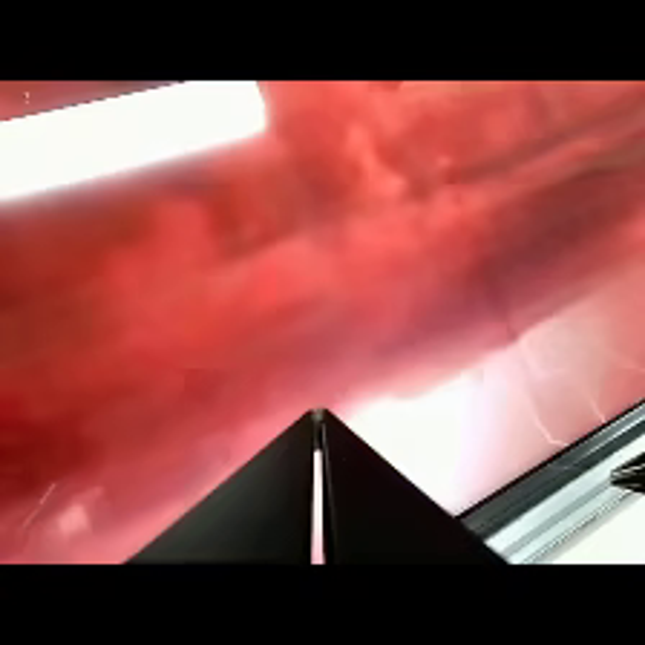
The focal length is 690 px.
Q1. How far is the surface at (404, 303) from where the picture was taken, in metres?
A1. 0.511 m

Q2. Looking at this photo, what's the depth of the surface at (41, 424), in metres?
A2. 0.402 m

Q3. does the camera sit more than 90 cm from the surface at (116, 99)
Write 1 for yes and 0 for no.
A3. 0

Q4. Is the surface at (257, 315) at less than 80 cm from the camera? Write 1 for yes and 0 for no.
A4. 1

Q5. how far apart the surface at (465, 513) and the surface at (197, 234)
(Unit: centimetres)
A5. 28.9 cm

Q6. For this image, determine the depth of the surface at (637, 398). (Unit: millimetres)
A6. 610 mm

